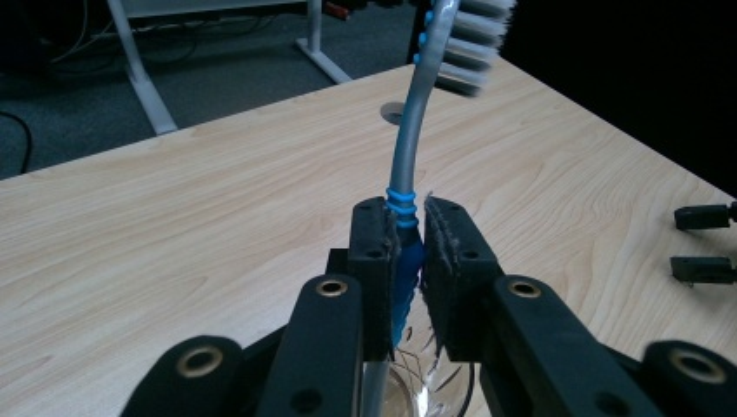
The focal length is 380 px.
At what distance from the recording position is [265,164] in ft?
1.20

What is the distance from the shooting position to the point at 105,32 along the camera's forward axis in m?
1.56

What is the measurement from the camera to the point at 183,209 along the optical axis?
318 millimetres

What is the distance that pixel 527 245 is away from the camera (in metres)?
0.35

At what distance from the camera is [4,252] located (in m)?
0.27

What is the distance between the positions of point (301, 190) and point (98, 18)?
1736 mm

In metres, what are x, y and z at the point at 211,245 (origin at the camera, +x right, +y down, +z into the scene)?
(-0.125, 0.029, 0.299)

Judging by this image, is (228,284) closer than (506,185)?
Yes

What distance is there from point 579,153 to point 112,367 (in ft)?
1.64

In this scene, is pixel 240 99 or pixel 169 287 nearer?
pixel 169 287

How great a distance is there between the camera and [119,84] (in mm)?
1426

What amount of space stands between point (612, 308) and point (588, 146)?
232 mm

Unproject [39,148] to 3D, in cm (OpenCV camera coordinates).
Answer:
(-103.1, -18.9, 116.9)

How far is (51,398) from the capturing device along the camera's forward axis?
21.8 centimetres

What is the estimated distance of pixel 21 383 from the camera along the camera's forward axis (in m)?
0.22

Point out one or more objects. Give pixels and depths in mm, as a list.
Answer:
- toothbrush handle (402, 212): 98 mm

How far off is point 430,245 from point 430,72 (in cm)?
4.2

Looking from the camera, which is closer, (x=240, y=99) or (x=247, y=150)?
(x=247, y=150)
